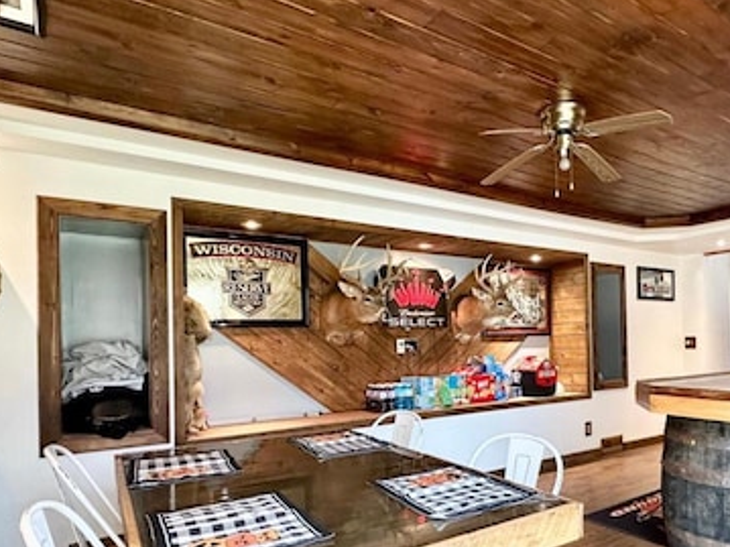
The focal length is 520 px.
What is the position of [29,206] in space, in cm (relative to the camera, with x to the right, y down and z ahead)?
(-168, -31, 325)

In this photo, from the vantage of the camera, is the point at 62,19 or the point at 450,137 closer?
the point at 62,19

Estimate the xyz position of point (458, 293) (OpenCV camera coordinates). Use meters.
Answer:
(0.93, 0.21, 4.88)

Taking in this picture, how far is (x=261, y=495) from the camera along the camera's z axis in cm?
164

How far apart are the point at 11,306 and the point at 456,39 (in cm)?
261

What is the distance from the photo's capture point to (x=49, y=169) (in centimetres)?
332

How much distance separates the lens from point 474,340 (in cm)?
503

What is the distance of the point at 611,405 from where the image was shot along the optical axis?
5.03 metres

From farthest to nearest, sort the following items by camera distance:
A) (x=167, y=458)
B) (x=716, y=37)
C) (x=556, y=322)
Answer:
(x=556, y=322) > (x=167, y=458) > (x=716, y=37)

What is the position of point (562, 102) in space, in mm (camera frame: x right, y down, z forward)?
(1005, -842, 2562)

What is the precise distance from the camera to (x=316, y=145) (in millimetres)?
3418

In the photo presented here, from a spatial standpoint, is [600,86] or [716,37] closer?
[716,37]

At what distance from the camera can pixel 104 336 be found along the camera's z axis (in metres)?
3.78

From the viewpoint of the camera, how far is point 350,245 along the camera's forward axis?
4.53 metres

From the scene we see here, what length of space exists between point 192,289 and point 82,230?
69 cm

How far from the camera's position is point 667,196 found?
4165mm

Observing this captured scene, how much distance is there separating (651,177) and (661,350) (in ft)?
8.97

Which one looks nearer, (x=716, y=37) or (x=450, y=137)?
(x=716, y=37)

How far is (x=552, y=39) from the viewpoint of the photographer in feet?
6.86

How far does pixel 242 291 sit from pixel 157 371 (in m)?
0.88

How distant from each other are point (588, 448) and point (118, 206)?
175 inches

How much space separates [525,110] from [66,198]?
253 cm

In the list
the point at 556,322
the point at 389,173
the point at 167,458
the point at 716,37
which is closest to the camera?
the point at 716,37
